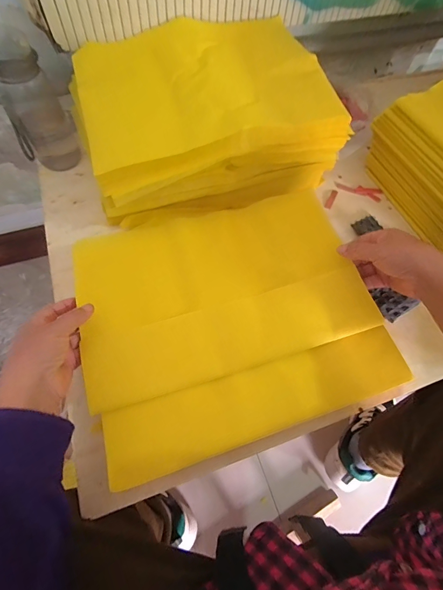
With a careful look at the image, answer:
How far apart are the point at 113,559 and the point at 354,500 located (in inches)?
22.33

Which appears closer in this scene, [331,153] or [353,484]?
[331,153]

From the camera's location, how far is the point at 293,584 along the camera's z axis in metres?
0.262

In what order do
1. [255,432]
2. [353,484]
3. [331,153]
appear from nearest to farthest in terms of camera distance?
[255,432] < [331,153] < [353,484]

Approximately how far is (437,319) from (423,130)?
286mm

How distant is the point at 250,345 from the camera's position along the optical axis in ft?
1.221

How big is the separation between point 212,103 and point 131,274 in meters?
0.263

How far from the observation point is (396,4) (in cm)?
59.9

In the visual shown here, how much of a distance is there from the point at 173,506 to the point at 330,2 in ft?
3.295

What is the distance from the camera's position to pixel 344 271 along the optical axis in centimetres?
40.5

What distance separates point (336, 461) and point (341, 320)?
19.25 inches

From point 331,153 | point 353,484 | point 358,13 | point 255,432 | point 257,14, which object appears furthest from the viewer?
point 353,484

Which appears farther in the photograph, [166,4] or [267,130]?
[166,4]

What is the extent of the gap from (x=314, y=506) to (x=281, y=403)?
499 mm

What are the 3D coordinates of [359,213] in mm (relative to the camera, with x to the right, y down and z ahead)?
(238, -140, 529)

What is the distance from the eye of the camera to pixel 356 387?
357 millimetres

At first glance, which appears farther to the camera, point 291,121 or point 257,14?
point 257,14

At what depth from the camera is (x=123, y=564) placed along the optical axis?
324 millimetres

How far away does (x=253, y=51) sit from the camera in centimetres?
47.3

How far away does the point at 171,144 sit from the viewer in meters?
0.394

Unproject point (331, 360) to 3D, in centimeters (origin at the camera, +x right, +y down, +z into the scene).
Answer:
(13.2, 7.9, 36.6)

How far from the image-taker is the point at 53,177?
54.3 cm

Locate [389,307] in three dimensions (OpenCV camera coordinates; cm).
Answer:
(23.9, 1.7, 43.7)
